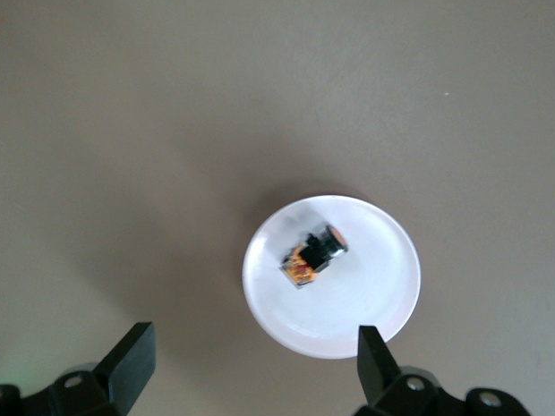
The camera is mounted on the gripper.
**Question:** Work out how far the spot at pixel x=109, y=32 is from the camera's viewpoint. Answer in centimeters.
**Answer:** 35.7 cm

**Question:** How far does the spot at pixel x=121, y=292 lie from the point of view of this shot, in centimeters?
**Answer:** 42.1 cm

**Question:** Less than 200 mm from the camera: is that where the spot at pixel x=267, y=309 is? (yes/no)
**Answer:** No

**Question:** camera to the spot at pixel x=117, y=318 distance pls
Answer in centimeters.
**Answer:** 42.9 cm

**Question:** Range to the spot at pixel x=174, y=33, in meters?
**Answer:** 0.349 m

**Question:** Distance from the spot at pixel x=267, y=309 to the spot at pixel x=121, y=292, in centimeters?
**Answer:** 18.1 cm

